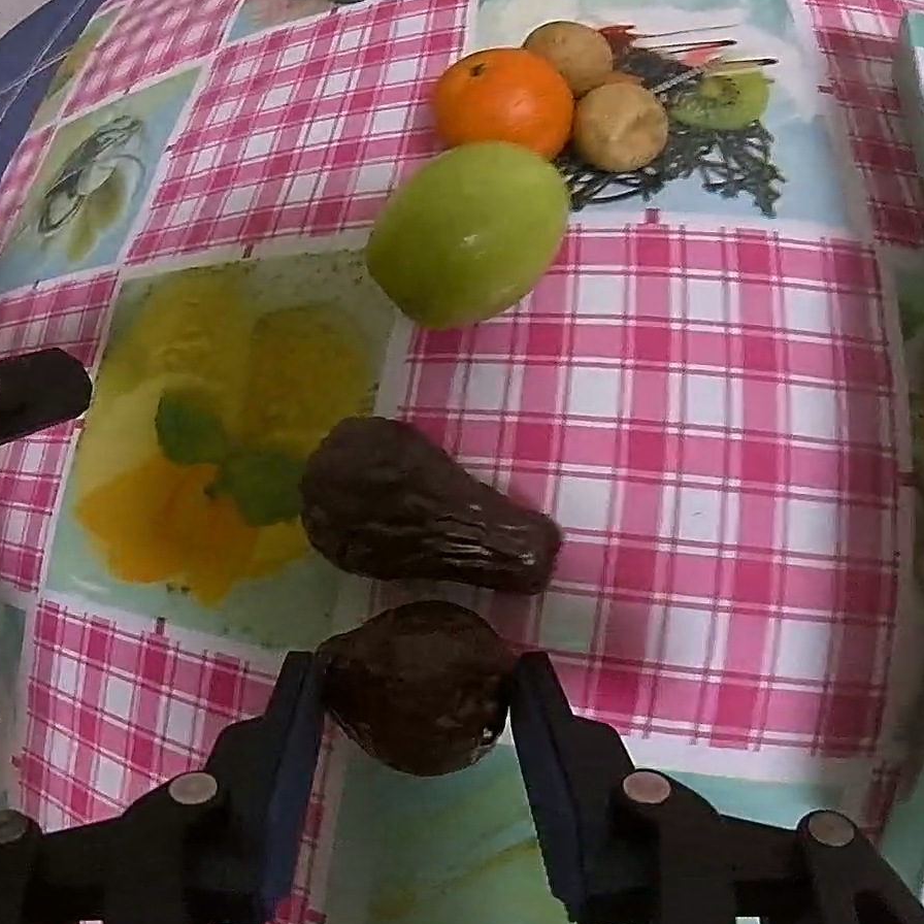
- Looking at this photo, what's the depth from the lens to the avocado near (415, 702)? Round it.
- 0.11 m
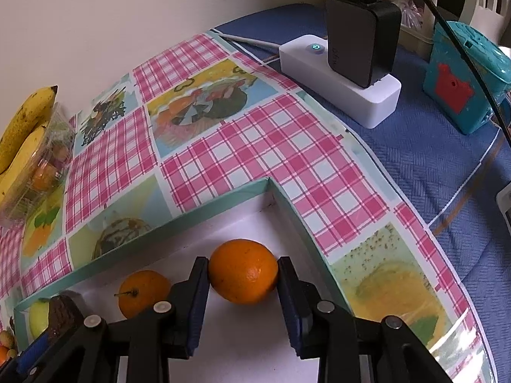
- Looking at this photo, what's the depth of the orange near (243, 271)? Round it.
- 0.10 m
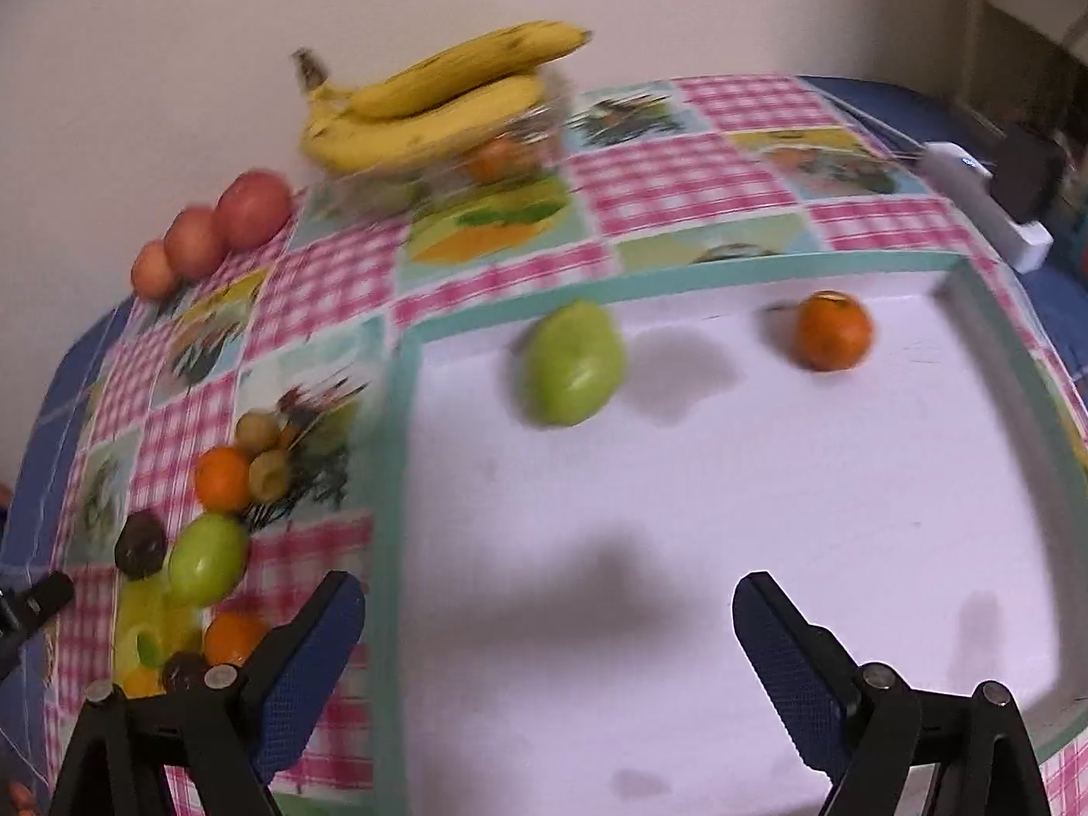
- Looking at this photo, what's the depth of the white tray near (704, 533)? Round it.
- 0.17 m
